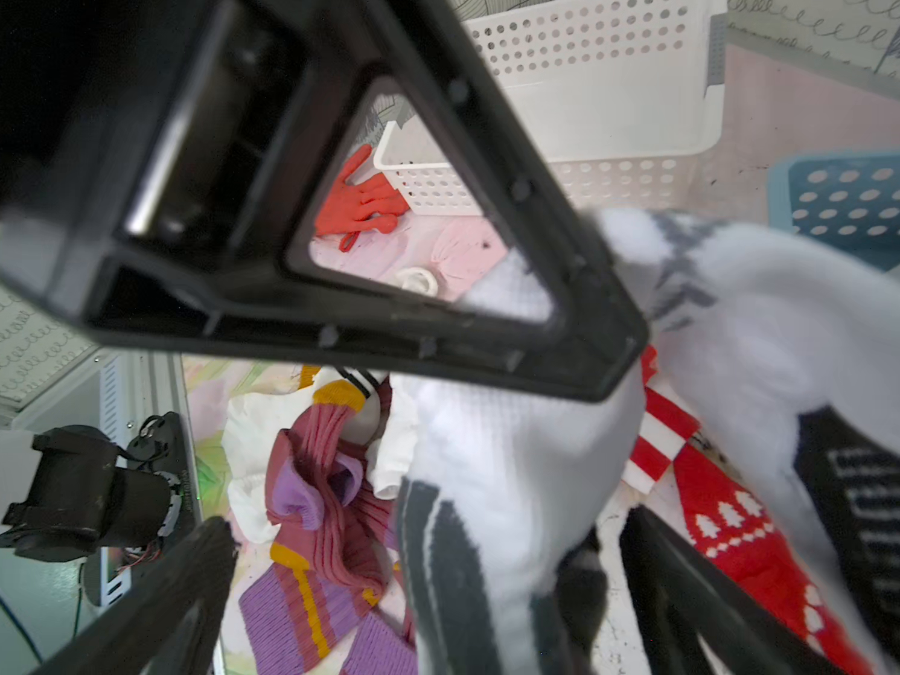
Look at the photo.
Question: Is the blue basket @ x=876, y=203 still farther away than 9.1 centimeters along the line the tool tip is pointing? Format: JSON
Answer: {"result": true}

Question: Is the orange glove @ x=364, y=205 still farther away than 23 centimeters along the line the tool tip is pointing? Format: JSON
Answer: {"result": true}

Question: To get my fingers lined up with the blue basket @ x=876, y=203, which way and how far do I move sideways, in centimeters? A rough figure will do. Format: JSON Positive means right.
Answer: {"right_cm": 29}

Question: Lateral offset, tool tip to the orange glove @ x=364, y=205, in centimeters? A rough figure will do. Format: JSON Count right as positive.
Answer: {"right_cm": -7}

